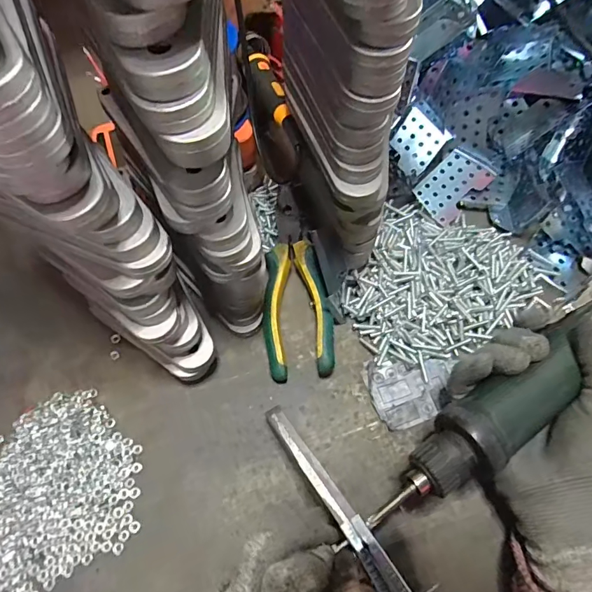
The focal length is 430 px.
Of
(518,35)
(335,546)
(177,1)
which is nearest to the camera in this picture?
(177,1)

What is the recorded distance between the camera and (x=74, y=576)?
0.882ft

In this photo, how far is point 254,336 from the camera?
33.9 centimetres

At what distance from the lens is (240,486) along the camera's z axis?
0.962 feet

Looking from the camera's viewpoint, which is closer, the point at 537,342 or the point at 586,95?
the point at 537,342

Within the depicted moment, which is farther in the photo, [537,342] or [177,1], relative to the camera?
[537,342]

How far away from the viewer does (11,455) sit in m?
0.30

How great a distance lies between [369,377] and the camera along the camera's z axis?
1.054 ft

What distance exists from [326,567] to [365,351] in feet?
0.54

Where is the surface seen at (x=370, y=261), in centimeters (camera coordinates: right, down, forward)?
(6.2, -2.9, 35.4)

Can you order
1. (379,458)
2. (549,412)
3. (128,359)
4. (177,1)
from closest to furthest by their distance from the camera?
(177,1)
(549,412)
(379,458)
(128,359)

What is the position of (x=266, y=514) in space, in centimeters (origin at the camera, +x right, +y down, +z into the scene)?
(-2.0, 14.6, 28.5)

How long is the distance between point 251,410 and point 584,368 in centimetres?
21.6

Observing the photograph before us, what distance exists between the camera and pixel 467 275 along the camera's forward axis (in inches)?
13.75

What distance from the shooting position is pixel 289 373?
327 mm

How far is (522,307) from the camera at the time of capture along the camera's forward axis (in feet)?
1.12

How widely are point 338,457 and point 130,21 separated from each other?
0.899 feet

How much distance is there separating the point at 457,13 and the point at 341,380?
1.070 ft

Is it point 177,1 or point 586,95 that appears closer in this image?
point 177,1

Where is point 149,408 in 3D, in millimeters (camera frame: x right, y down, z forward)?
(-109, 84, 318)

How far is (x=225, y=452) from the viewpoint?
30.3cm

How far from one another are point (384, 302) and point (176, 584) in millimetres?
236

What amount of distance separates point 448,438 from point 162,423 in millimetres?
198
